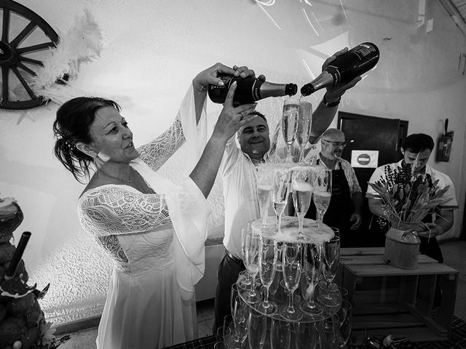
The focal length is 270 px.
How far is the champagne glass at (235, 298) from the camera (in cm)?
97.7
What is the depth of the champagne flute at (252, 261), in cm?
99.7
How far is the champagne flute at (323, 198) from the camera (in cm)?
107.2
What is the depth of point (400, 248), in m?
1.230
